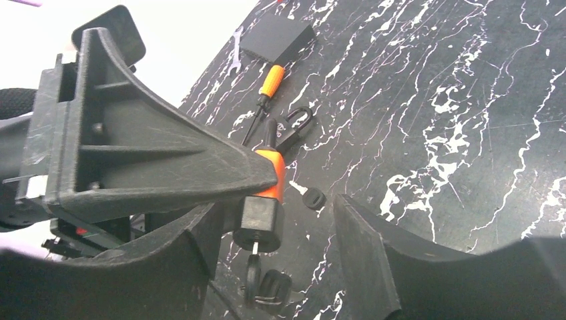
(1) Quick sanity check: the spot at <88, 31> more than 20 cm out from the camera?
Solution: Nope.
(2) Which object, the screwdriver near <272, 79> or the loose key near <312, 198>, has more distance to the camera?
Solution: screwdriver
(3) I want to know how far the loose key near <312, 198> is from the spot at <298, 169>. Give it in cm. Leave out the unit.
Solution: 5.8
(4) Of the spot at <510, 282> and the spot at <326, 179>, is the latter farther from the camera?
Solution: Yep.
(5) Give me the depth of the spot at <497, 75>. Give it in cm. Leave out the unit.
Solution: 33.1
